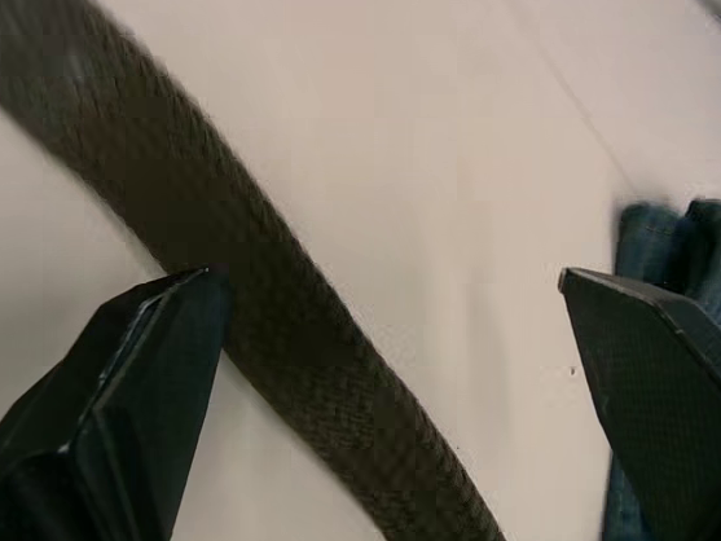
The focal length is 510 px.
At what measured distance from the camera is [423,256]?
0.559 feet

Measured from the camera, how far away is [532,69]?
0.755 feet

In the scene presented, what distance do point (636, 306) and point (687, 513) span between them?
28 mm

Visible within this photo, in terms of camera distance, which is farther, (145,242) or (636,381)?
(145,242)

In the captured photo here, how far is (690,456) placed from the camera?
6.4 centimetres

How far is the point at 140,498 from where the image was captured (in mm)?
66

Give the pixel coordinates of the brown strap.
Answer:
(284,342)

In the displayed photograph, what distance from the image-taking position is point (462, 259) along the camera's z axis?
178mm

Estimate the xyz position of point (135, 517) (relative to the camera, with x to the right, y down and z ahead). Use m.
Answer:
(-0.029, 0.031, 0.066)

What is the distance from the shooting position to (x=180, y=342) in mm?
76

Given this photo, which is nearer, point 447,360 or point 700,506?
point 700,506

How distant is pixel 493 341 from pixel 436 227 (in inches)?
1.71

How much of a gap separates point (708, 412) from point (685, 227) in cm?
21.5

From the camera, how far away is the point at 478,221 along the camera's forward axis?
0.614ft

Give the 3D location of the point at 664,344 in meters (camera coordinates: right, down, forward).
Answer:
(0.042, 0.010, 0.068)

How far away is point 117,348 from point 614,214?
0.219 m

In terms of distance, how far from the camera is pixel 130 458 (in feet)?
0.206

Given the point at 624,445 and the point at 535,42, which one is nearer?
the point at 624,445
